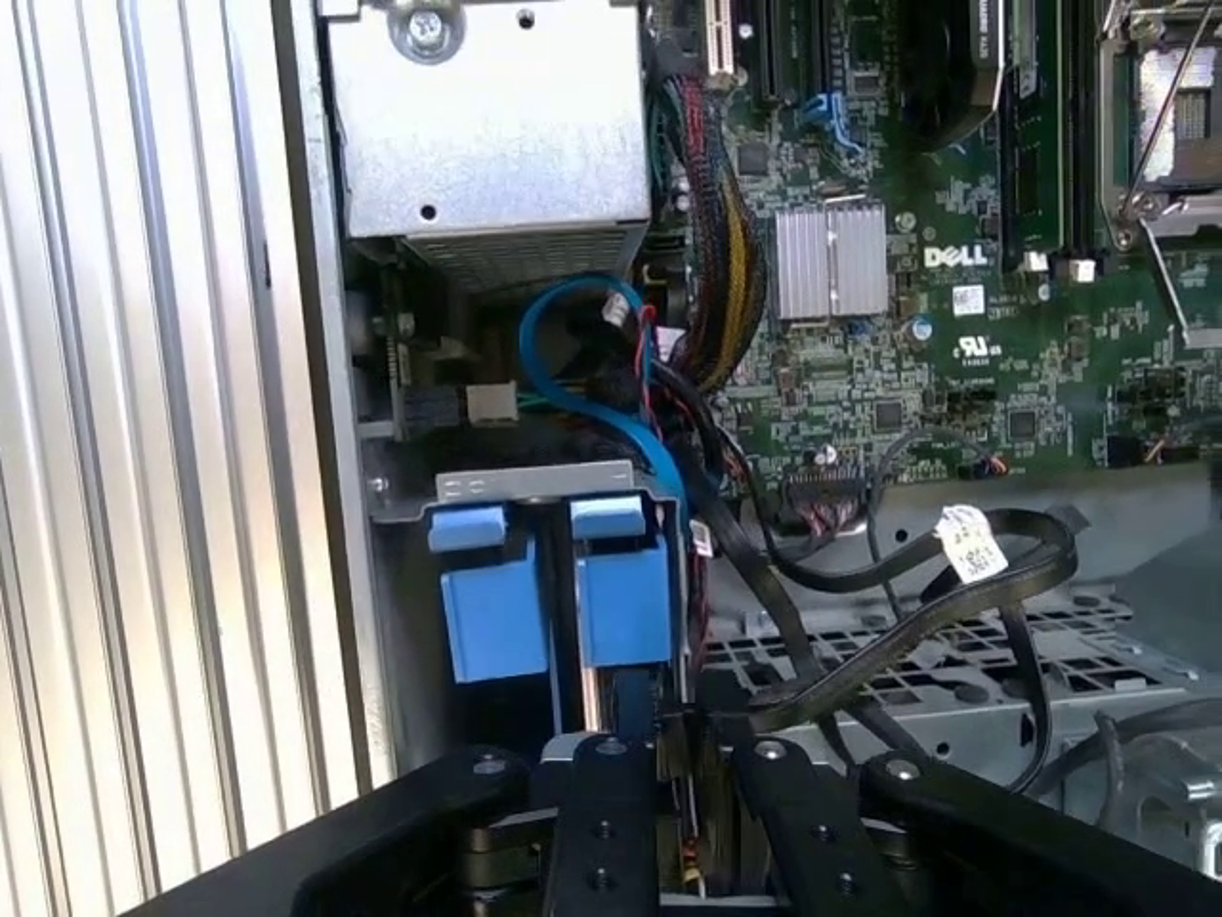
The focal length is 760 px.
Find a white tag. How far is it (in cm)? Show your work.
Pixel: (965, 533)
Edges: (945, 553), (989, 531)
Span in the image = sqrt((989 - 945)^2 + (553 - 531)^2) = 49 px
Real span: about 1.3 cm
Distance = focal length * real span / span in the image = 760 * 1.3 / 49 = 20.2 cm
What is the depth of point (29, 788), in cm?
33.0
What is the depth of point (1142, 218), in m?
0.30
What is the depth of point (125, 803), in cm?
33.2
